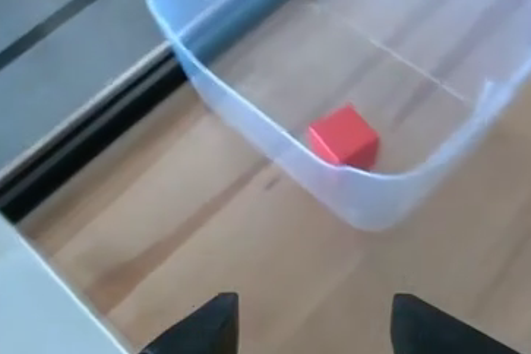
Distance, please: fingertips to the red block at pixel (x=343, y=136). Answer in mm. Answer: 186 mm
